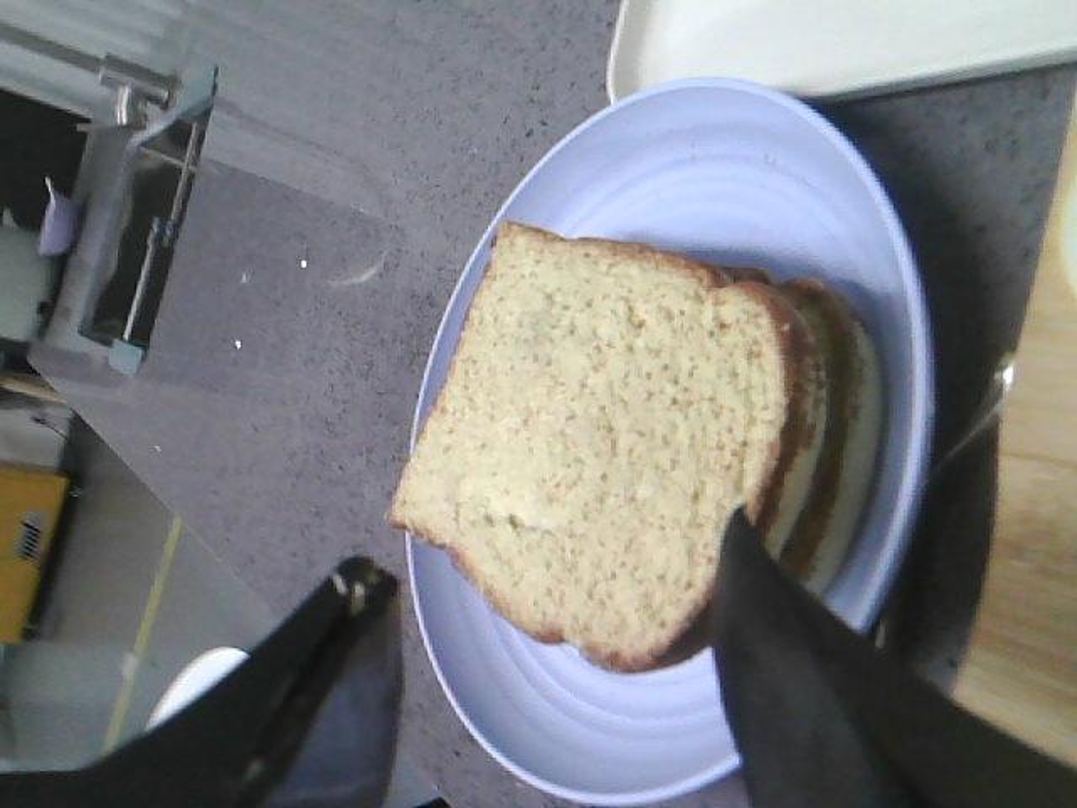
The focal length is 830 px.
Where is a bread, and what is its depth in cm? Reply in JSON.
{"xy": [606, 455], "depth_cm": 22.3}
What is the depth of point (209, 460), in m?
0.652
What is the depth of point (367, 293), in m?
0.501
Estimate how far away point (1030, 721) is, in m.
0.168
